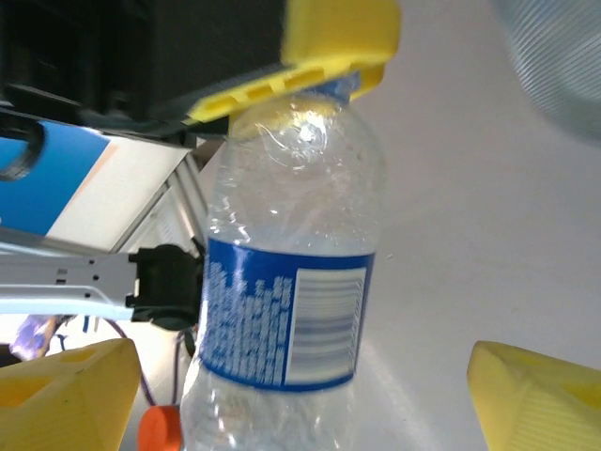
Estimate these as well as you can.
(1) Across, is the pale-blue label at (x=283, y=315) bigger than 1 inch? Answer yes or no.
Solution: Yes
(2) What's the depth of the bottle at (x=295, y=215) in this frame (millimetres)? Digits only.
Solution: 103
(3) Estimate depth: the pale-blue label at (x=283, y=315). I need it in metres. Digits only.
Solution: 0.101
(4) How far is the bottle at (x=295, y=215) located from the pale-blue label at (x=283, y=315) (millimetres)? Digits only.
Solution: 27
